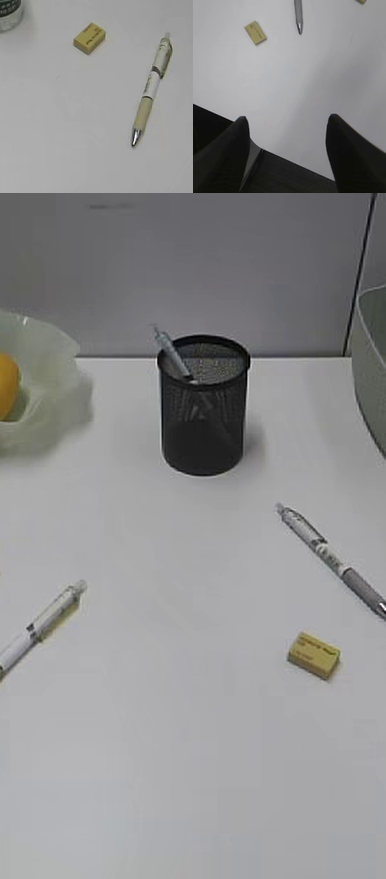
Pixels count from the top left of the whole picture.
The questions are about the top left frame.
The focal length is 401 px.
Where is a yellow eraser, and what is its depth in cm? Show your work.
Location: (89, 37)
Edges: (79, 49), (101, 27)
Apparent span = √((101 − 79)² + (49 − 27)²) = 31 px
True span ≈ 3.5 cm
Depth = focal length × true span / apparent span = 401 × 3.5 / 31 = 45.3 cm
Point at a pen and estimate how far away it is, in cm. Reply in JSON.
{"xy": [152, 89], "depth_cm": 40.3}
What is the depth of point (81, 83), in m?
0.414
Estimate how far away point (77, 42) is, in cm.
43.0
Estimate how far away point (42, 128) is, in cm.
38.5
